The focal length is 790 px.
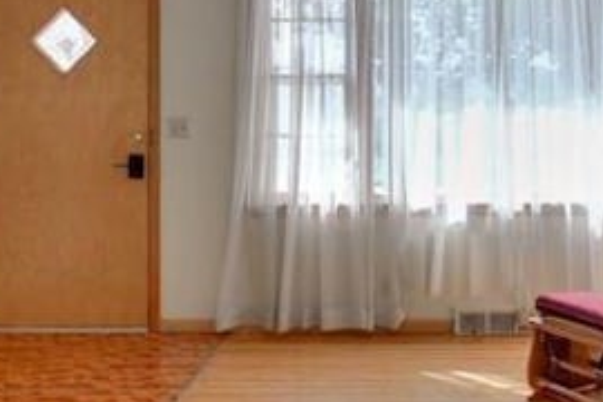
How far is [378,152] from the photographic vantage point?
4.25m

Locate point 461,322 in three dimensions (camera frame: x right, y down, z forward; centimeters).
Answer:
(87, 65, 431)

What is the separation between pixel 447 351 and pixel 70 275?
210 cm

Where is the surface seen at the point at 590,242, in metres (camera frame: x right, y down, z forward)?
(1.56, 0.22, 4.16)

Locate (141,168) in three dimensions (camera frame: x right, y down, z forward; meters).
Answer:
(-0.86, -0.19, 4.48)

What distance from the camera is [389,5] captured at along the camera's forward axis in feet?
13.6

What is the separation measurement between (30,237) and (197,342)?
1.12 meters

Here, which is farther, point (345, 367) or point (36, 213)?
point (36, 213)

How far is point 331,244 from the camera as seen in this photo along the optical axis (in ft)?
14.2

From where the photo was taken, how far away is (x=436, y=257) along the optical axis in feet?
14.0

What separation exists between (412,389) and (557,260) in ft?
4.04

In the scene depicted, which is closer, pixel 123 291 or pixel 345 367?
pixel 345 367

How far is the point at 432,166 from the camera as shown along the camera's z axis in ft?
13.9

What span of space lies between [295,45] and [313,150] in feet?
1.88

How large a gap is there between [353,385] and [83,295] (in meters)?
1.76

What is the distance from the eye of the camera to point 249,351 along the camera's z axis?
4175 millimetres

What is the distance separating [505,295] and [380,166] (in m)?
0.97

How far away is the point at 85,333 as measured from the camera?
4584 millimetres

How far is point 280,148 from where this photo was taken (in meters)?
4.33

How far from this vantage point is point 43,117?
14.8 feet
